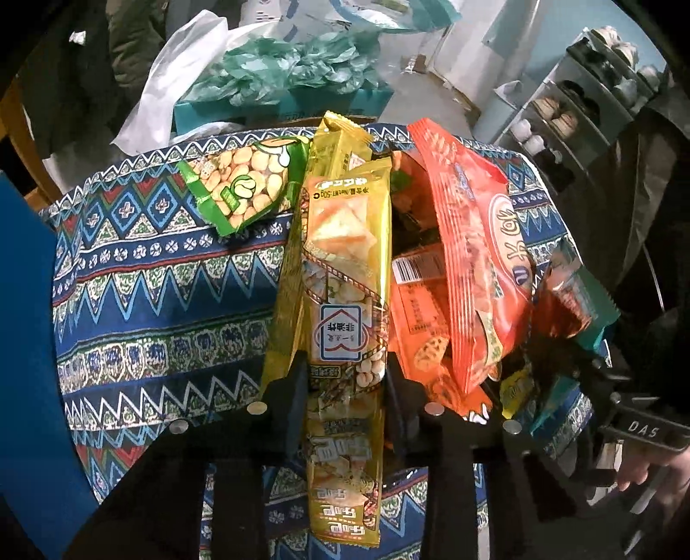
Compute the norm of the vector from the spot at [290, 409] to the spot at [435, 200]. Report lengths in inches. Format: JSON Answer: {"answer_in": 4.4}
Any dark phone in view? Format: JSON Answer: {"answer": false}
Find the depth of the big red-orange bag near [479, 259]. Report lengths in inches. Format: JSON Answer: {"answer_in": 4.6}
